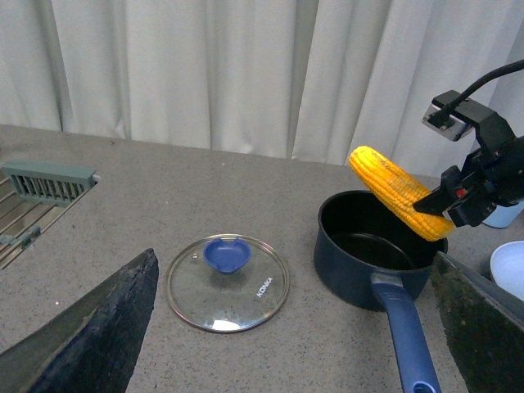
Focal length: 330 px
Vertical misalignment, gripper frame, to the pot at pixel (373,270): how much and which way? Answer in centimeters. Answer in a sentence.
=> Seen from the wrist camera, the pot at pixel (373,270) sits off the gripper axis vertically, at 19.0 cm down.
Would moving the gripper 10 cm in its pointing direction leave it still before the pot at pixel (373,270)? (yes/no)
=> yes
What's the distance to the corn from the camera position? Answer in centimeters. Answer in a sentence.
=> The z-distance from the camera to the corn is 38.6 cm.
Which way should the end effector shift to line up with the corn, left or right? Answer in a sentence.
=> The corn lies to the gripper's right.
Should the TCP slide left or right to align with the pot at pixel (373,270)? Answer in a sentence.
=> In this image, the pot at pixel (373,270) sits on the gripper's right.
